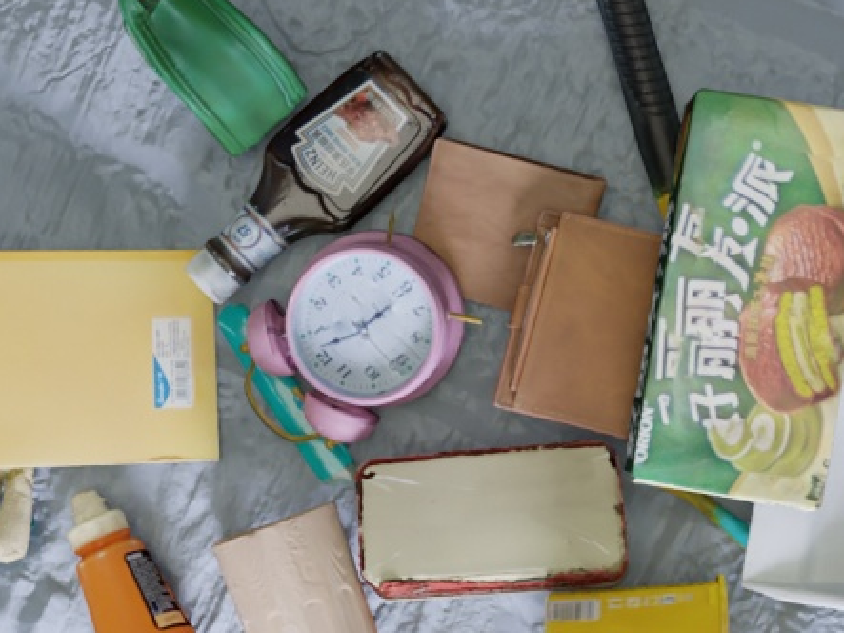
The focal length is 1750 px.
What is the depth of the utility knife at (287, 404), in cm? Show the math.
Edges: (218, 310), (344, 483)
Physical size across the line of sight ≈ 14.4 cm
Size in pixels = √((344 - 218)² + (483 - 310)²) = 214 px
Distance from the camera = focal length × physical size / size in pixels = 1750 × 14.4 / 214 = 117.8 cm
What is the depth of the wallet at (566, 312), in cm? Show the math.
Edges: (602, 219), (561, 423)
Physical size across the line of sight ≈ 13.1 cm
Size in pixels = √((602 - 561)² + (423 - 219)²) = 208 px
Distance from the camera = focal length × physical size / size in pixels = 1750 × 13.1 / 208 = 110.2 cm
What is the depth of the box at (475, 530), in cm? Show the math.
Edges: (357, 531), (624, 512)
Physical size across the line of sight ≈ 17.0 cm
Size in pixels = √((624 - 357)² + (531 - 512)²) = 268 px
Distance from the camera = focal length × physical size / size in pixels = 1750 × 17.0 / 268 = 111.0 cm
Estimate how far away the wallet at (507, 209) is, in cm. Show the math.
Edges: (427, 167), (599, 213)
Physical size across the line of sight ≈ 11.6 cm
Size in pixels = √((599 - 427)² + (213 - 167)²) = 178 px
Distance from the camera = focal length × physical size / size in pixels = 1750 × 11.6 / 178 = 114.0 cm
